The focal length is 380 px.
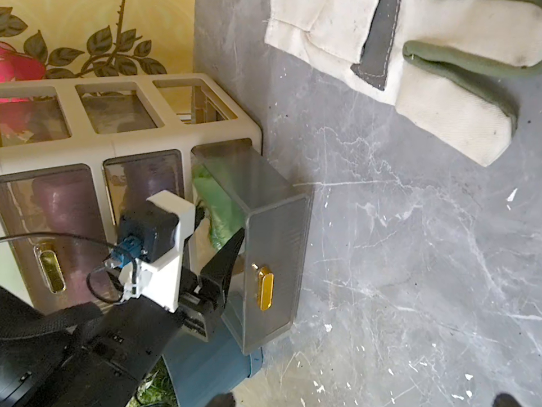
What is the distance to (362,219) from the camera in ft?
1.011

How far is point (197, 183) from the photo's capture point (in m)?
0.405

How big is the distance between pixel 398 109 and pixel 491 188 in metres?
0.075

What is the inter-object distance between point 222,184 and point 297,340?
228 mm

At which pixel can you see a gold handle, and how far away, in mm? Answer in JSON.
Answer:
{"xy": [263, 288], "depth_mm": 381}

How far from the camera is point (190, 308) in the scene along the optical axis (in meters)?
0.337

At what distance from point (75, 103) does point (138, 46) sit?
204mm

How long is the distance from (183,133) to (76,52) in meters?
0.267

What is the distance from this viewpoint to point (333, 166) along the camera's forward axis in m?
0.329

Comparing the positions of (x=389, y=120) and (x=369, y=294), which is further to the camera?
(x=369, y=294)

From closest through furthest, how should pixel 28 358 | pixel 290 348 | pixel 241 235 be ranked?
pixel 28 358 < pixel 241 235 < pixel 290 348

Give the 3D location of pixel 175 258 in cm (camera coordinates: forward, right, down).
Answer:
(31.3, -6.8, 3.9)

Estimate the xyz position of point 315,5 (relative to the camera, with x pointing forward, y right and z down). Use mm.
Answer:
(293, 37, -143)

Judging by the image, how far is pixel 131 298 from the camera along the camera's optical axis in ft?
1.066

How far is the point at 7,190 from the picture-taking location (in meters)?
0.344

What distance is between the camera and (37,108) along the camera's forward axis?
1.370 feet

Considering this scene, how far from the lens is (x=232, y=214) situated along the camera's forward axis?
35.7 centimetres

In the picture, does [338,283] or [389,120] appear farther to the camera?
[338,283]
